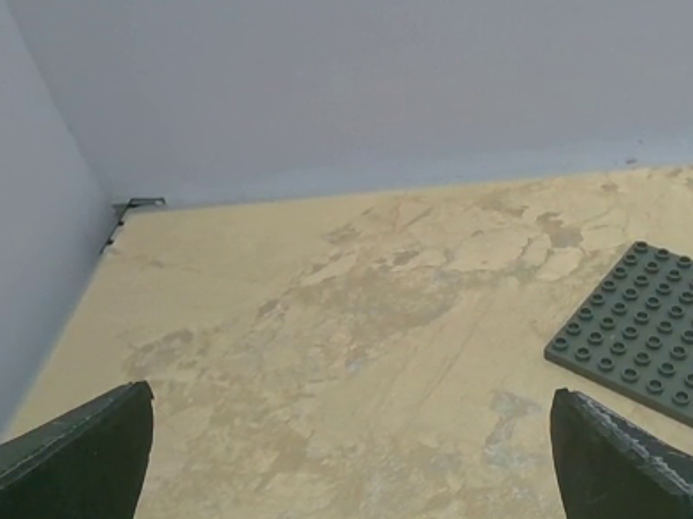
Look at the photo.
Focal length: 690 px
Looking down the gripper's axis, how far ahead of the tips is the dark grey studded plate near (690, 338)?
184 mm.
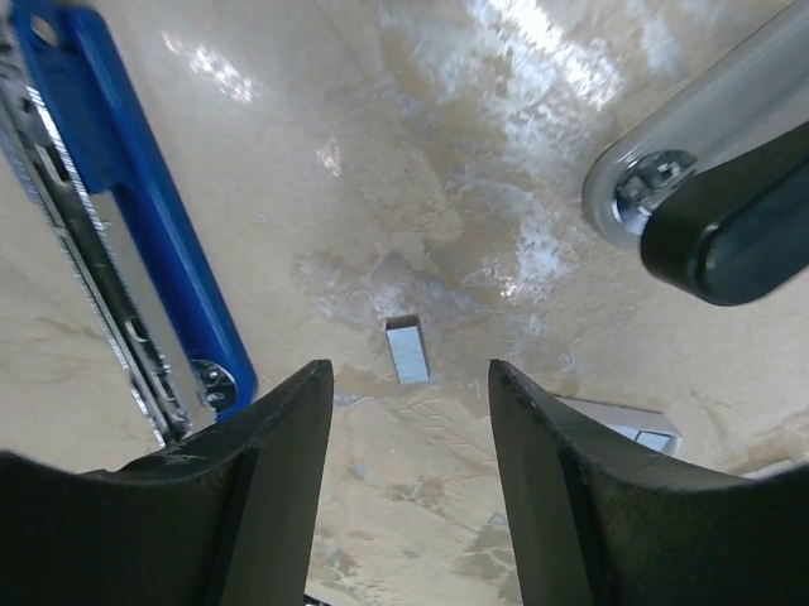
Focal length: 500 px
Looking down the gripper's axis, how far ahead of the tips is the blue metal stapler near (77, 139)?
44 mm.
